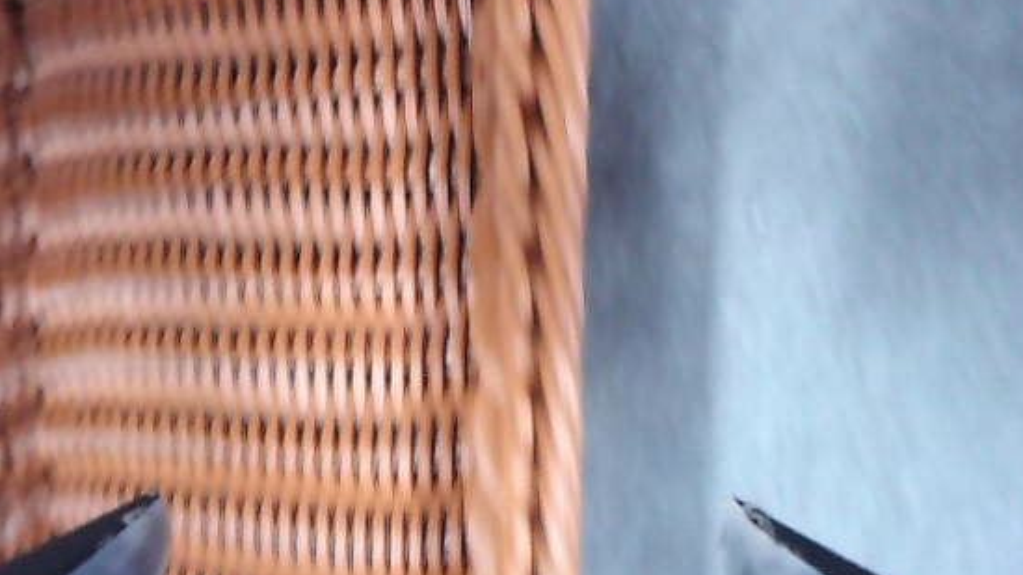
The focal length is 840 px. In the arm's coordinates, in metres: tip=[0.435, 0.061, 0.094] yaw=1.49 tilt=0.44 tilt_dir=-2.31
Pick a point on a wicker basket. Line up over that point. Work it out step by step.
Wicker basket: at (218, 185)
Going straight down, the gripper lands at: (497, 484)
Offset right in the image ≈ -0.085 m
Offset up in the image ≈ 0.058 m
Image right, in the arm's axes = (cos(yaw), sin(yaw)) = (cos(1.49), sin(1.49)) = (0.081, 0.997)
Image up, in the arm's axes = (-sin(yaw), cos(yaw)) = (-0.997, 0.081)
Move = offset right × image right + offset up × image up = -0.085 × (0.081, 0.997) + 0.058 × (-0.997, 0.081) = (-0.065, -0.080) m
Target = tip + move = (0.435, 0.061) + (-0.065, -0.080) = (0.370, -0.019) m
Length of the move = √((-0.065)² + (-0.080)²) = 0.103 m
Lined up already (within 0.02 m)? 0.103 ≥ 0.02, so no
